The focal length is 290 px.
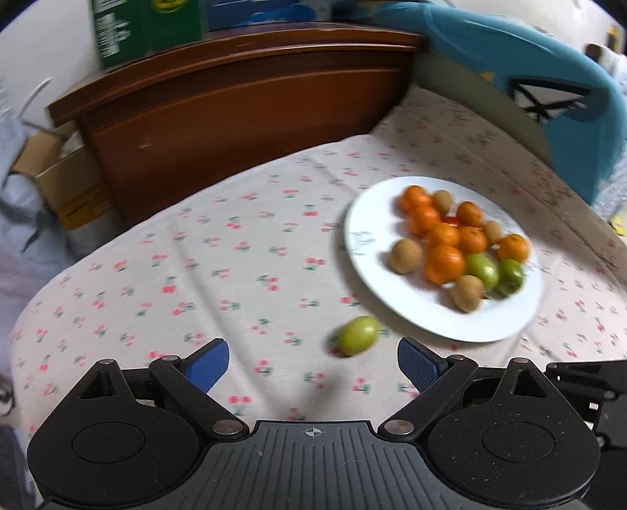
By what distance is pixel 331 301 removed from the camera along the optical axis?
0.230 meters

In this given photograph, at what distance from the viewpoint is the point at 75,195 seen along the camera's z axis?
13.99 inches

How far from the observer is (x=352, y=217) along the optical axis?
268 millimetres

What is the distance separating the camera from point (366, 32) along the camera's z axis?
27.0cm

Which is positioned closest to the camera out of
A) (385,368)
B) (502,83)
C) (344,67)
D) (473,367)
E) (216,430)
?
(216,430)

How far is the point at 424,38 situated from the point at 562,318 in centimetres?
40.6

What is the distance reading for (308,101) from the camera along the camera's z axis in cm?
33.4

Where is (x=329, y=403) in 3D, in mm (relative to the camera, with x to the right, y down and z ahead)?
(10, 88, 180)

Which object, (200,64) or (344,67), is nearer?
(200,64)

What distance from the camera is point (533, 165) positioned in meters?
0.259

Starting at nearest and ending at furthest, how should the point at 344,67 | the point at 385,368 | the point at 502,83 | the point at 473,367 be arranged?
the point at 473,367 < the point at 385,368 < the point at 502,83 < the point at 344,67

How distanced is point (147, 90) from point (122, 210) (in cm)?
16.1

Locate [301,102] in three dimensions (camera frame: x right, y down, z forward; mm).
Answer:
(-17, -216, 331)

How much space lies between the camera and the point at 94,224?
41.1cm

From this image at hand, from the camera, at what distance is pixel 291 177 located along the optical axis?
1.074 ft

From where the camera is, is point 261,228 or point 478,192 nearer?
point 261,228

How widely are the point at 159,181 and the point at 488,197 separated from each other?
0.417 metres

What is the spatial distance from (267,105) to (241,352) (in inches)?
11.18

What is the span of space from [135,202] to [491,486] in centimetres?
40.5

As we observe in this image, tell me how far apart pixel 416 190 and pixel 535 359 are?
0.651 ft

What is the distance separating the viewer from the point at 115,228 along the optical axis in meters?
0.440

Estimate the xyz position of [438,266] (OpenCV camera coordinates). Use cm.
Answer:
(9.9, -0.3, 21.9)

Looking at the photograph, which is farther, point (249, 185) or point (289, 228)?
point (249, 185)
